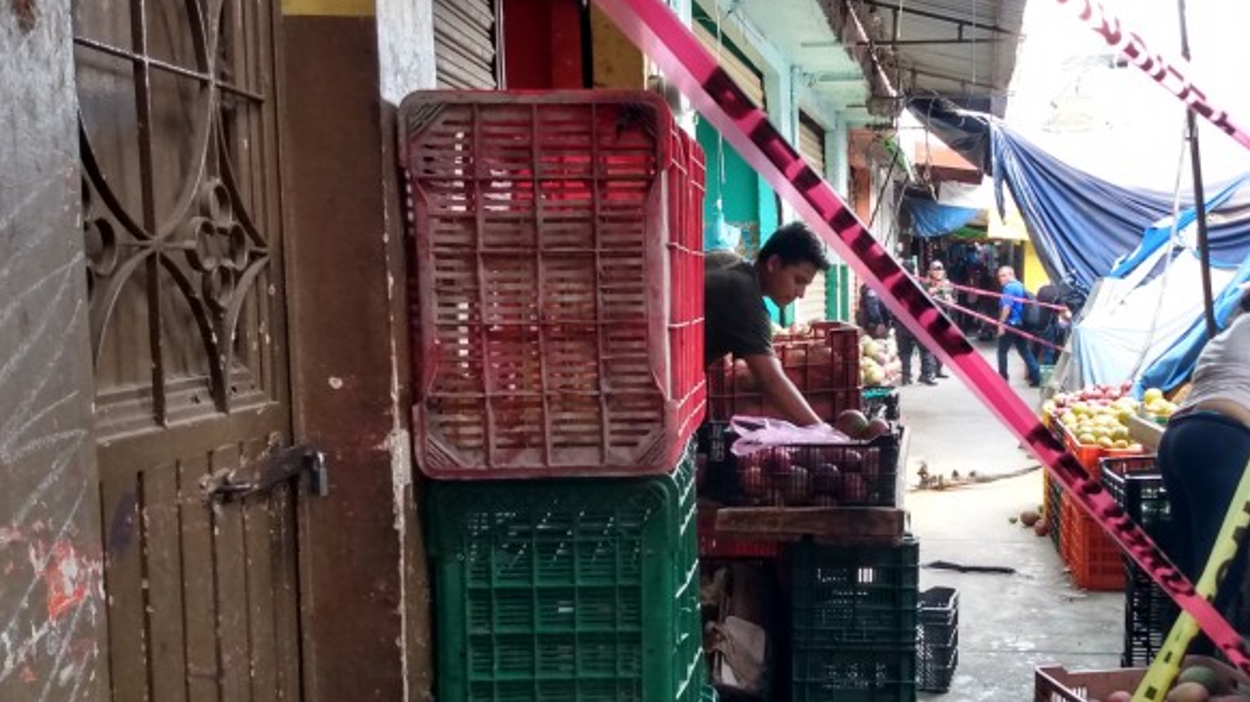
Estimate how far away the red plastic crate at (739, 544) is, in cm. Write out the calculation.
Endpoints: (698, 543), (776, 544)
True span ≈ 32.6 cm
Span in pixels = √((776 - 698)² + (544 - 543)²) = 78 px
Focal length ≈ 1190 px
Depth = focal length × true span / span in pixels = 1190 × 32.6 / 78 = 497.4 cm
